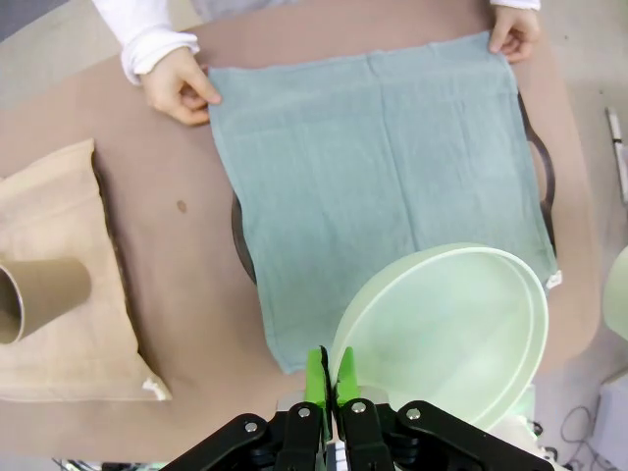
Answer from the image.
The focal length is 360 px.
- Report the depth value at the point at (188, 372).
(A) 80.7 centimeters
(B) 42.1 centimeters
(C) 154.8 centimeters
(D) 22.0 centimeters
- (B)
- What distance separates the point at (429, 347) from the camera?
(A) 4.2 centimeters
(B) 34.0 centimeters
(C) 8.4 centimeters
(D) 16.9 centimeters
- (D)
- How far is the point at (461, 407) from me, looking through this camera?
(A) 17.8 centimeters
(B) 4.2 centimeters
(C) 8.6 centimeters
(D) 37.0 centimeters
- (A)
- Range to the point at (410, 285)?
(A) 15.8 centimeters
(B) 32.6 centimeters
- (A)
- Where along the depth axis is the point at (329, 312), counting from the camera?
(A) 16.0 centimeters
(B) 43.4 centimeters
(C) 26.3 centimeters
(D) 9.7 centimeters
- (B)
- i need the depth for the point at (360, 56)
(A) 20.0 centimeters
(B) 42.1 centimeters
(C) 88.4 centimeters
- (B)
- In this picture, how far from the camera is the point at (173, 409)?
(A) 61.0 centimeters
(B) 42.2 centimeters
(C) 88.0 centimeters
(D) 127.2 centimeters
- (B)
